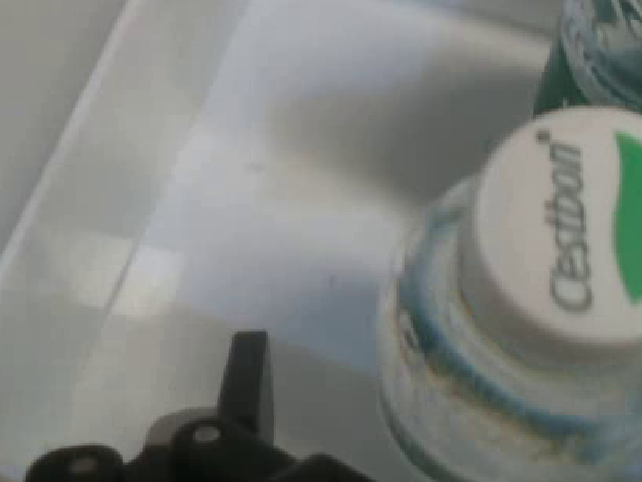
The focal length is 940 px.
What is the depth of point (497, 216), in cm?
12.0
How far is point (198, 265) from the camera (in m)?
0.319
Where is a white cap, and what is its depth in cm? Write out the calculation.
Position in the image: (592, 233)
Opposite edges: (592, 108), (592, 361)
Span in pixels = 361 - 108 = 253 px
Real span ≈ 3.3 cm
Depth = focal length × real span / span in pixels = 940 × 3.3 / 253 = 12.3 cm
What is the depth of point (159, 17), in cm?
28.0
